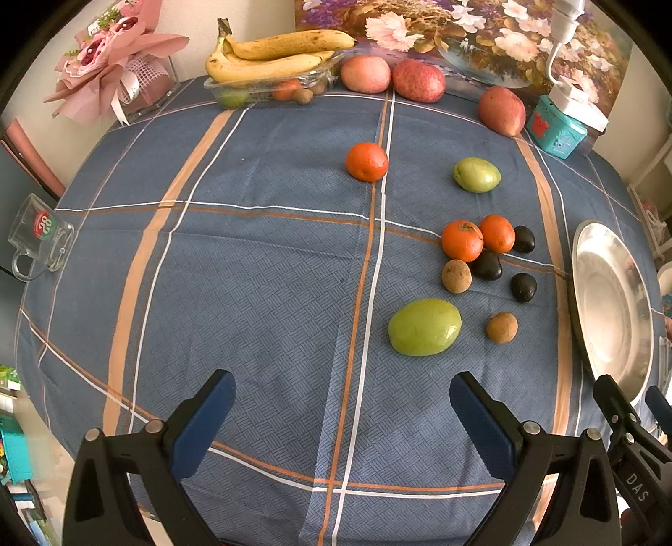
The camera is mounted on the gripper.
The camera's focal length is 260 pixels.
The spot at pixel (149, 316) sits 19.0 centimetres from the camera.
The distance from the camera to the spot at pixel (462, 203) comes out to 22.5 centimetres.
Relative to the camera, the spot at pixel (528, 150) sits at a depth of 25.8 centimetres.
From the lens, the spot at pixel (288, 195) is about 22.5 centimetres away.
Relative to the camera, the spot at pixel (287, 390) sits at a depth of 17.2 centimetres.
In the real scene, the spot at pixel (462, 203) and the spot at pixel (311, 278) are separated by 16.6 centimetres, point to point.
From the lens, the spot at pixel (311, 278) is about 20.0 centimetres away.
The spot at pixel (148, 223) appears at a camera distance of 22.1 centimetres.
